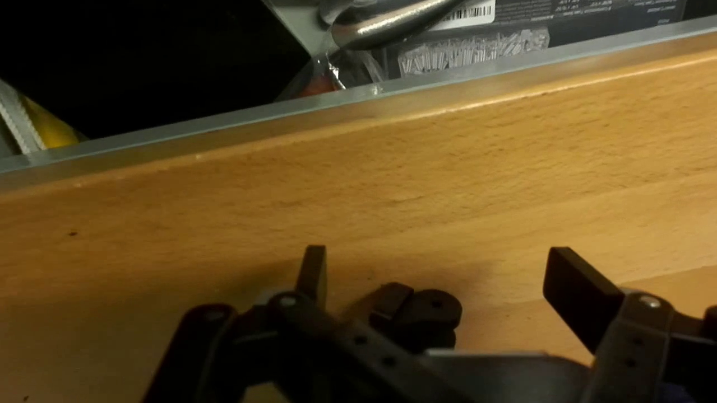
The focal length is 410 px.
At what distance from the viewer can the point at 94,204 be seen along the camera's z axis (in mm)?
176

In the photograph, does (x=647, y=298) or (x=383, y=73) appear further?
(x=383, y=73)

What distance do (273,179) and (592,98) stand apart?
0.14m

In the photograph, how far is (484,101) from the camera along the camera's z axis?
172 millimetres

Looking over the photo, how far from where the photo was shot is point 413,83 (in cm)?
21.6

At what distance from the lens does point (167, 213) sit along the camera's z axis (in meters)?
0.18

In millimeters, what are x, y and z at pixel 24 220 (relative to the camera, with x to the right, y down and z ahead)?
(-143, 8, 177)

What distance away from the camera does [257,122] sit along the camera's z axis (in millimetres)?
201

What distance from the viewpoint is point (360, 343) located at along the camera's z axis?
90mm

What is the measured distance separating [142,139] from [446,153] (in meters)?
0.15

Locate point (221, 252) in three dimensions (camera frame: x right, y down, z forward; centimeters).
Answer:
(-6.4, 2.4, 19.3)

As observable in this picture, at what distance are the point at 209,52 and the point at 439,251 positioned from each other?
0.622 feet

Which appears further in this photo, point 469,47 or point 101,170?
point 469,47

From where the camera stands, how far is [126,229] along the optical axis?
183 millimetres

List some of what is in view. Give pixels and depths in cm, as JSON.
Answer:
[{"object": "tabletop", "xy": [414, 190], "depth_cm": 18.6}]

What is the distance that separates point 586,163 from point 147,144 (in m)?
0.21

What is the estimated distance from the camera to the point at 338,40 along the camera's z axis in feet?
0.82
